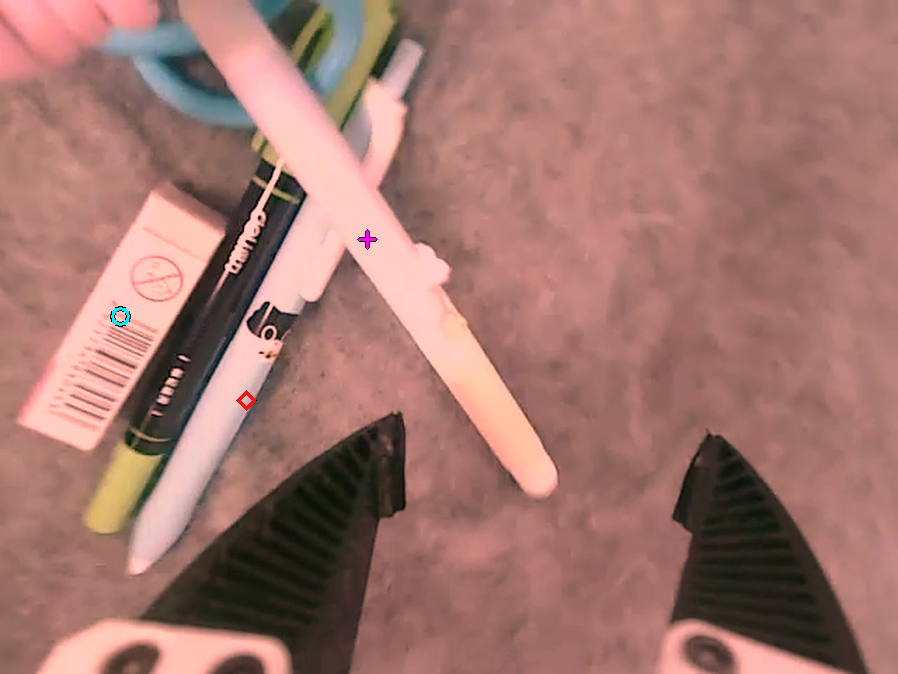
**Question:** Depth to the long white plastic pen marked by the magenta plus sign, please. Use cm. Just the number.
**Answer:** 13.1

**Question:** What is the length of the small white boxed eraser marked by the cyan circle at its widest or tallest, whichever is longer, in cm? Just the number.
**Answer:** 5.8

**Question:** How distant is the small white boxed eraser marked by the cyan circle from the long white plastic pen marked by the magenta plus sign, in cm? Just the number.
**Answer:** 5.3

